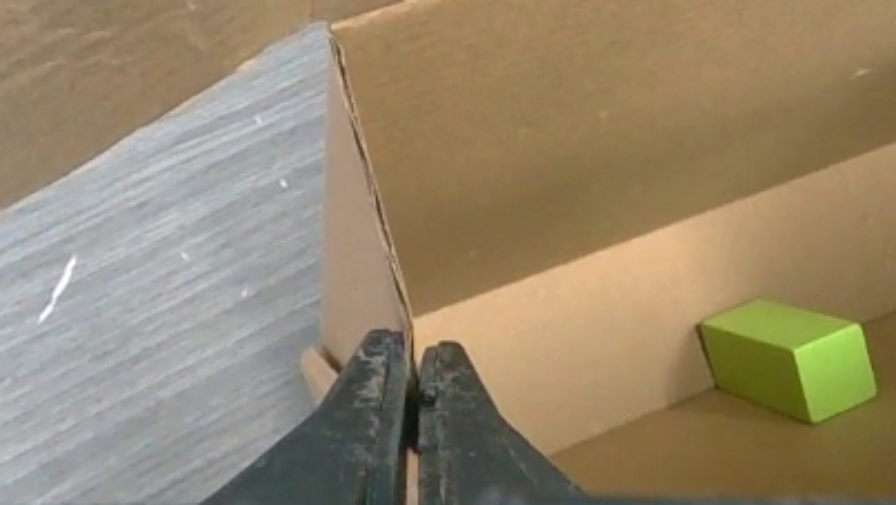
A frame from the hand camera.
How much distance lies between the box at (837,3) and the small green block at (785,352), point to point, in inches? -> 4.3 inches
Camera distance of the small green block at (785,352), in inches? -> 11.1 inches
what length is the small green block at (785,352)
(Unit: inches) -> 2.1 inches
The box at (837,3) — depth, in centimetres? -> 21.5 centimetres
